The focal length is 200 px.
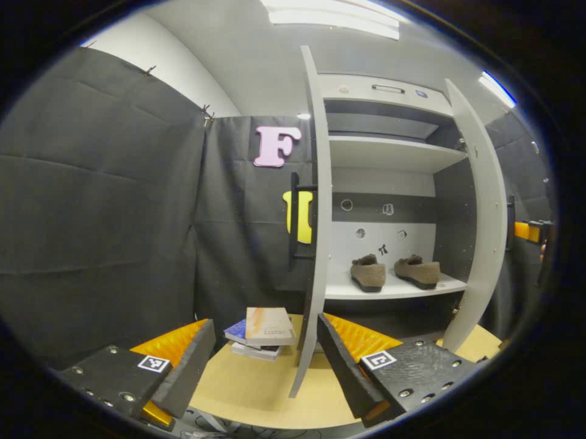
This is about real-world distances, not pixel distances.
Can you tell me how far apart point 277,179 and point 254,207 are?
22.5 cm

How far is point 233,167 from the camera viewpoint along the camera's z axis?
110.7cm

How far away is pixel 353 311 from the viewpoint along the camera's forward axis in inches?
24.90

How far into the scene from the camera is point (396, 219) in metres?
0.697

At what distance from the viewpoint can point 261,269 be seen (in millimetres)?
1076

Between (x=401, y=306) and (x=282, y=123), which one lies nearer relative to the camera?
(x=401, y=306)

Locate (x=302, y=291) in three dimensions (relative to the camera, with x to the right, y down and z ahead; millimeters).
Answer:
(66, 468, 1050)

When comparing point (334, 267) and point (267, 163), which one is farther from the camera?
point (267, 163)

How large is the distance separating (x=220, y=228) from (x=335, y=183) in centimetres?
72.3

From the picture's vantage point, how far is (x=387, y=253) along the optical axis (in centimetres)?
70.2

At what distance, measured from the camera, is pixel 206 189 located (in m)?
1.100

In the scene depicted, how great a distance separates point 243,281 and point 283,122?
116.4 cm

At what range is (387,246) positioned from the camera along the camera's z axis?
2.309ft

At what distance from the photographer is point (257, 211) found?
1093 mm

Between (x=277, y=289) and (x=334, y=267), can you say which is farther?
(x=277, y=289)

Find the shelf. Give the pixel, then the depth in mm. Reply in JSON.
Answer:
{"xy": [392, 288], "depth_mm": 506}

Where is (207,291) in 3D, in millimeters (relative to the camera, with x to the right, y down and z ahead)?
(-539, 538, 1092)

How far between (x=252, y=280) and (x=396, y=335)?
2.805ft
